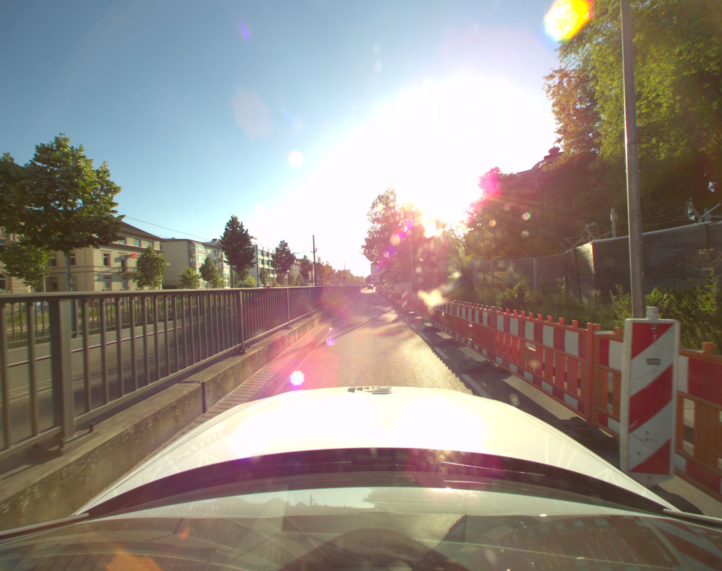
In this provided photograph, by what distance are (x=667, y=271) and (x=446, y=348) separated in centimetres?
491

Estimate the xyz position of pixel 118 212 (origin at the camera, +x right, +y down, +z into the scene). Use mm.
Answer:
(-8262, -2352, 9002)

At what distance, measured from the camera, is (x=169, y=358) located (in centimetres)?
278

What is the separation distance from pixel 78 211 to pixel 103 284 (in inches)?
1879

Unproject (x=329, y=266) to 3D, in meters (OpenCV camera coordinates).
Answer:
(-7.80, -3.81, 58.41)

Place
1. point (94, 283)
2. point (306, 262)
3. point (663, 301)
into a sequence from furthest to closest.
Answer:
point (94, 283) > point (306, 262) > point (663, 301)

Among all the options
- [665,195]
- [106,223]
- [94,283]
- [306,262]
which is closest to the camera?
[106,223]

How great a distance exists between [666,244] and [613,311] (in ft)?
5.56

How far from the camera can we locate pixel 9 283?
31.6 metres

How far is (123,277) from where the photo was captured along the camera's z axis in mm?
45742

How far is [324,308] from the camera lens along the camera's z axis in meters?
11.9

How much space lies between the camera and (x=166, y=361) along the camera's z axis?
2762 millimetres

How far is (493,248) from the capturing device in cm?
3890

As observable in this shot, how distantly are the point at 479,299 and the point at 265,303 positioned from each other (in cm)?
1189

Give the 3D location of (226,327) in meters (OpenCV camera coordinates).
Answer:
(-2.01, 0.62, 3.88)

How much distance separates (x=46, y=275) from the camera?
1872 centimetres

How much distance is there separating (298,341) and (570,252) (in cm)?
1052

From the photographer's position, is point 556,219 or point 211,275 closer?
point 211,275

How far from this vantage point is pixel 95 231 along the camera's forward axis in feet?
26.8

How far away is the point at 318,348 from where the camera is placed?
6.85 metres

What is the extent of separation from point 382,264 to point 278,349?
50558 millimetres

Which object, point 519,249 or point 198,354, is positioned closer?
point 198,354

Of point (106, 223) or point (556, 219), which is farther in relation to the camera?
point (556, 219)
